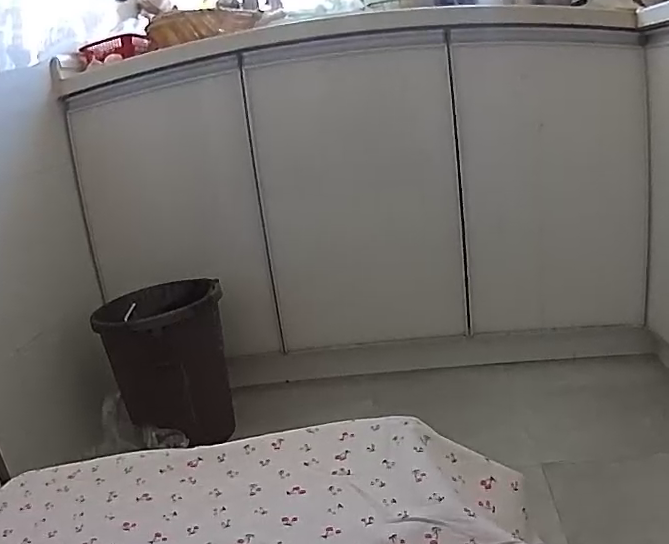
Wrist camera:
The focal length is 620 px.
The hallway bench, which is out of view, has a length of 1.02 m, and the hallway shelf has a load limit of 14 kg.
Input: Pixel 63,226 and the tiled floor near 654,511: distance in cm? No need to be exact.
Output: 121 centimetres
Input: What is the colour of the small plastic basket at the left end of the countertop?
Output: Red
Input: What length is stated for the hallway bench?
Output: 1.02 m
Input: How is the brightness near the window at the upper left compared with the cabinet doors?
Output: The window area is much brighter than the cabinet doors, which appear dim.
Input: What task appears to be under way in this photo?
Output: No particular task can be identified, as no object is visibly being handled.
